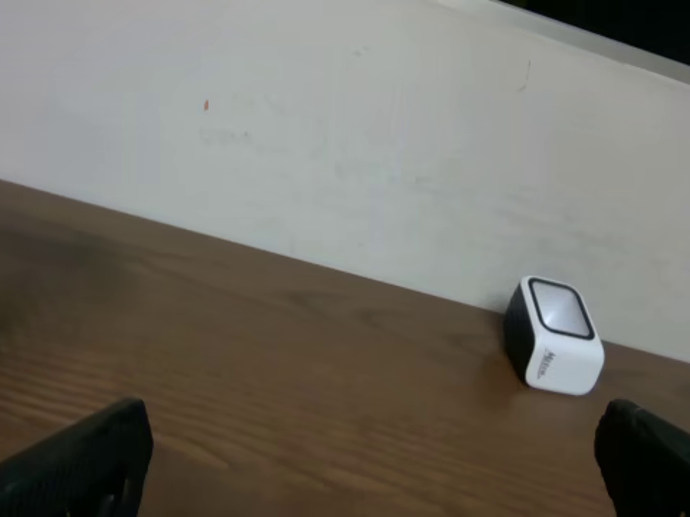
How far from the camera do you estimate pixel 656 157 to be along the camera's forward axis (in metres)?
0.541

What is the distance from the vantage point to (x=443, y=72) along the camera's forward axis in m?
0.522

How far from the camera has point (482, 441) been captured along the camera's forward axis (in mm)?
409

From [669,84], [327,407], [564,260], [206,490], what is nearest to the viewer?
[206,490]

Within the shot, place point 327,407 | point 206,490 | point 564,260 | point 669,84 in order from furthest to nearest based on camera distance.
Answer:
1. point 564,260
2. point 669,84
3. point 327,407
4. point 206,490

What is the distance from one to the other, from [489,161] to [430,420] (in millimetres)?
314

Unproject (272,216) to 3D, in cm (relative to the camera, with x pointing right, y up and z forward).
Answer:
(-9.2, 5.4, 60.7)

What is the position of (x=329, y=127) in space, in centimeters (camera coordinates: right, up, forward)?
(-1.7, 15.6, 55.6)

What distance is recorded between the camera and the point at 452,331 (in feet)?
1.874

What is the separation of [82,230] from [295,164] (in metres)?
0.259

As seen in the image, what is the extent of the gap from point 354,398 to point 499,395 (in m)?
0.164

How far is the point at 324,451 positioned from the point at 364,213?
31.7 cm

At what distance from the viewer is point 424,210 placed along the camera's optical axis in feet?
1.930

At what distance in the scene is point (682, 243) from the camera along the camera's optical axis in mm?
585

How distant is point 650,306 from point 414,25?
1.617 ft

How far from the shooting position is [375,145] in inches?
22.07

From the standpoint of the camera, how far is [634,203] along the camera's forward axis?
1.859ft

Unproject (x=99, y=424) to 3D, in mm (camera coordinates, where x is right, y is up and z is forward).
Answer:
(-42, -29, 82)

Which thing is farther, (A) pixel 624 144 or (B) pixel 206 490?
(A) pixel 624 144

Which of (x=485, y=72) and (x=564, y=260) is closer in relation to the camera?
(x=485, y=72)

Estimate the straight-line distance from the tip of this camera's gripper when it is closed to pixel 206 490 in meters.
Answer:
0.261

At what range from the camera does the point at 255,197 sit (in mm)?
599

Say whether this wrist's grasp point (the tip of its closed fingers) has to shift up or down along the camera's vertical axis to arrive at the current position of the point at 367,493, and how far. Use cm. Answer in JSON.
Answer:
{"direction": "down", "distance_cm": 13.6}

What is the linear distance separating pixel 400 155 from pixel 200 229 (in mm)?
276

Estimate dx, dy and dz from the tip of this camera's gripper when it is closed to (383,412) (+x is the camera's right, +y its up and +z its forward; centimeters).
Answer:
(2.9, -10.3, 31.8)

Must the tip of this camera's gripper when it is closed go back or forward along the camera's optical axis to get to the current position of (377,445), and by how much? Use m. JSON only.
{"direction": "forward", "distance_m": 0.282}

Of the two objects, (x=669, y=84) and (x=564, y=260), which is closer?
(x=669, y=84)
